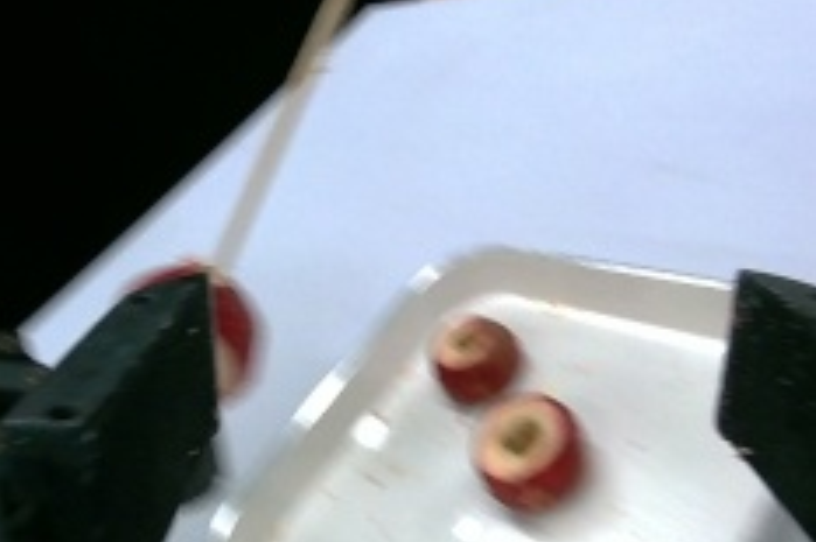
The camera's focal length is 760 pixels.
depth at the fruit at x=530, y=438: 8.1 inches.
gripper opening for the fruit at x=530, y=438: 1.1 inches.
